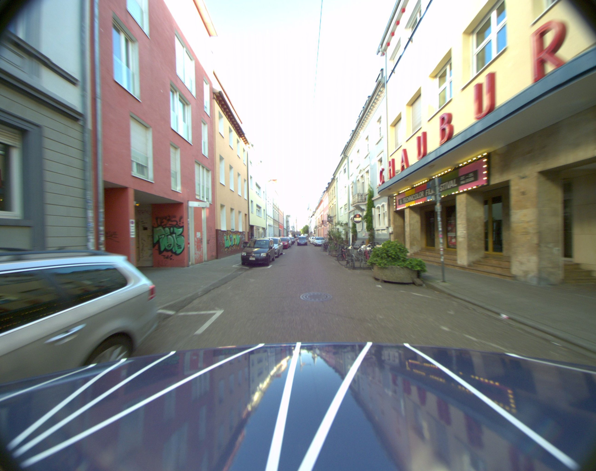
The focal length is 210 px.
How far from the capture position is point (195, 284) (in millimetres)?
7706

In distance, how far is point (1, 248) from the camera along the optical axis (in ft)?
13.1

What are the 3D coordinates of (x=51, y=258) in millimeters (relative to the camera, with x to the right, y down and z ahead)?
(-5594, 476, 4729)

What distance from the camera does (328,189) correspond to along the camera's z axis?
45830mm

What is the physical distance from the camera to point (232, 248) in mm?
16354

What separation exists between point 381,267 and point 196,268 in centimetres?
888

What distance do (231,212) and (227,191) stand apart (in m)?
2.15

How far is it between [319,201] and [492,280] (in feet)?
225

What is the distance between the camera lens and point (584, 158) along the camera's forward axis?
4453 mm

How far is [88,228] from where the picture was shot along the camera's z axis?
18.1 feet

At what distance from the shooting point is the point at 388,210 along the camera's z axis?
14.5 metres

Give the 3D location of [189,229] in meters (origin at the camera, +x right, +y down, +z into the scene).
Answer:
(-5.69, -0.45, 10.88)

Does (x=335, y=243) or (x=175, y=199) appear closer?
(x=175, y=199)

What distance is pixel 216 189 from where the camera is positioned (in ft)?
44.7

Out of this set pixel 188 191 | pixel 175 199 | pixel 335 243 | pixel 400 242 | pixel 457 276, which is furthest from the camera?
pixel 335 243

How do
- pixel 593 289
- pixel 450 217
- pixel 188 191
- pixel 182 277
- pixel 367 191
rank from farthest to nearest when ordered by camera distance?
1. pixel 367 191
2. pixel 450 217
3. pixel 188 191
4. pixel 182 277
5. pixel 593 289

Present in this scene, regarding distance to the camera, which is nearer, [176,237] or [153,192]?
[153,192]

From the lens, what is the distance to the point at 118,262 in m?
6.78

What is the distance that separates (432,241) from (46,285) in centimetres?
1651

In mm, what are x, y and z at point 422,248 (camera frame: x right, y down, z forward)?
(8176, 693, 13889)

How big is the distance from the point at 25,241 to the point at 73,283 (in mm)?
4216

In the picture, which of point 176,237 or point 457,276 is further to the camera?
point 176,237

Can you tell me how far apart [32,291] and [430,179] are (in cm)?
1175
